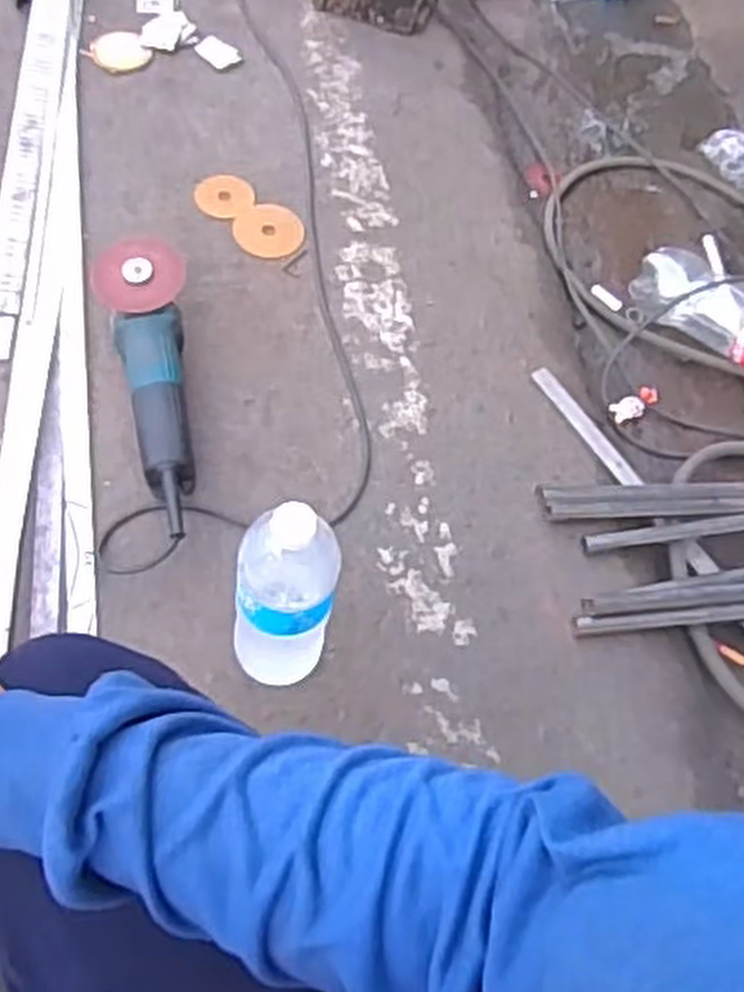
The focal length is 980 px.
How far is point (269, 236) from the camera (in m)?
1.174
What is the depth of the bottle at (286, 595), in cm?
79.2
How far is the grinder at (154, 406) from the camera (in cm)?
98.8
